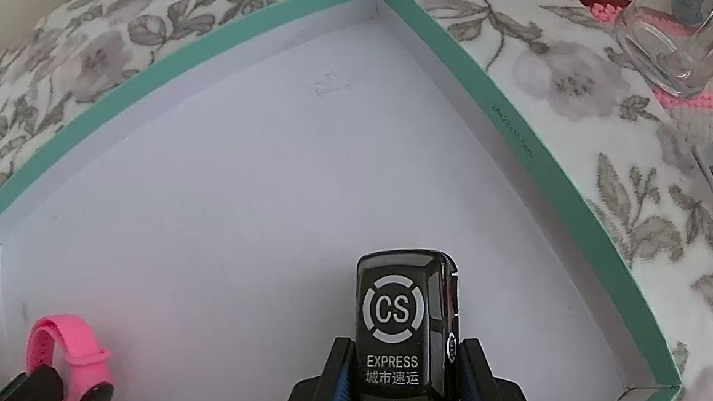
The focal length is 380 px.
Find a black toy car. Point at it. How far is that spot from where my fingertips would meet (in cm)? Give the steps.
Where the fingertips would meet: at (405, 353), depth ≈ 12.9 cm
Black toy car: at (403, 386), depth ≈ 9.8 cm
Forward = object depth - fingertip depth = 9.8 - 12.9 = -3.1 cm
Right of the fingertips ≈ -0.1 cm
Down from the fingertips ≈ 0.1 cm
Distance = √(forward² + right² + down²) = √((-3.1)² + (-0.1)² + 0.1²) = 3.1 cm
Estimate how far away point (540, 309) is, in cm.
13.7
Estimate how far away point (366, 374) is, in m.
0.101
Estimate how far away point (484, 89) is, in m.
0.144
